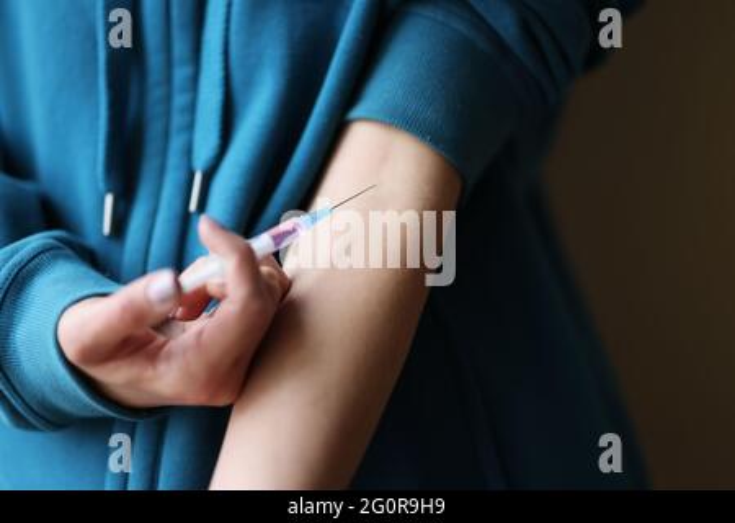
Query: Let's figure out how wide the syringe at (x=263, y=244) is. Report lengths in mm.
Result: 11 mm
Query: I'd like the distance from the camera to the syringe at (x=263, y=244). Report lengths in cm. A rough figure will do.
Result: 67 cm
